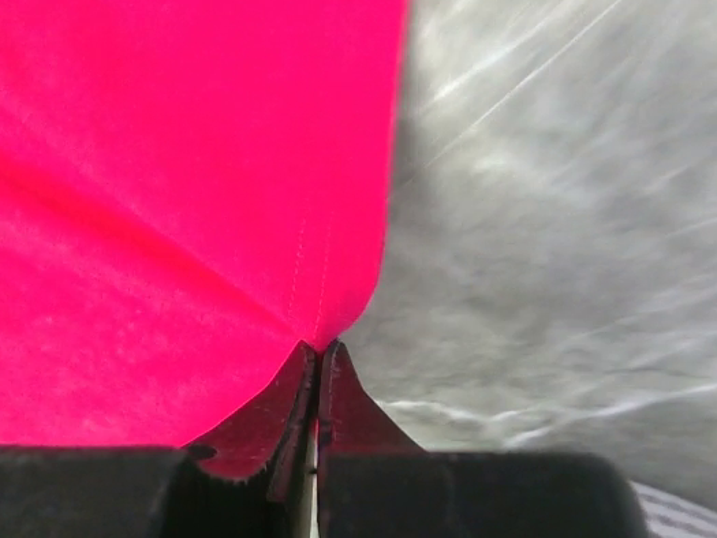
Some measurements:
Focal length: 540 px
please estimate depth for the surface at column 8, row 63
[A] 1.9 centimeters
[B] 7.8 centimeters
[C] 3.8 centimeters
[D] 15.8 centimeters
[D] 15.8 centimeters
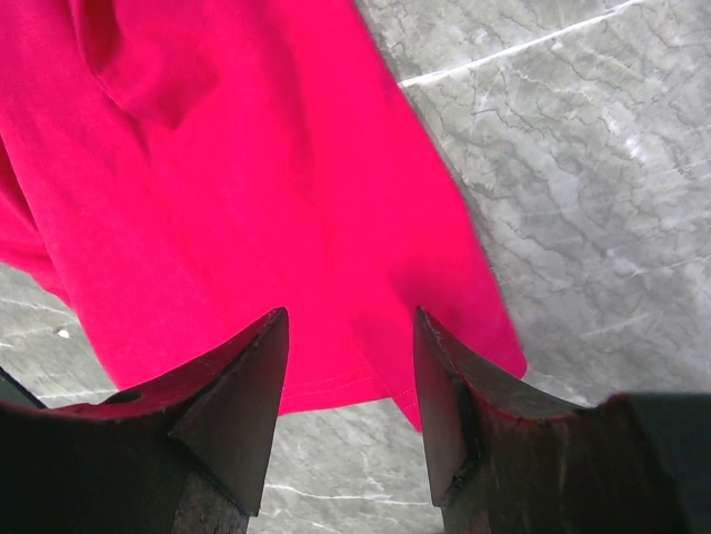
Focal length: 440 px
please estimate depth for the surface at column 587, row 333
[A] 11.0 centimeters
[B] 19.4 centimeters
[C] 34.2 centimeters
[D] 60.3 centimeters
[B] 19.4 centimeters
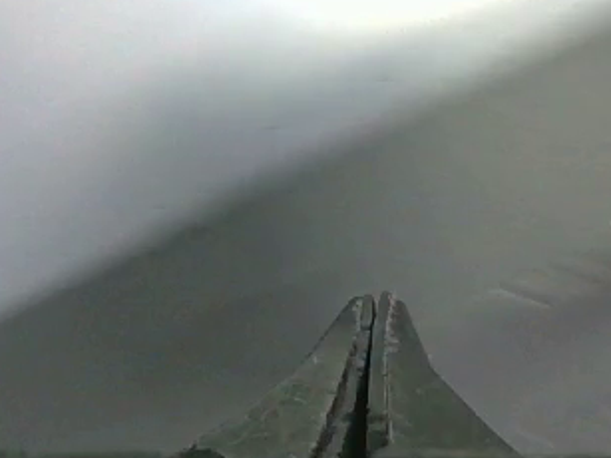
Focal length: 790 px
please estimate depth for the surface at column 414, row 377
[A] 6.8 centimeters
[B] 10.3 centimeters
[B] 10.3 centimeters
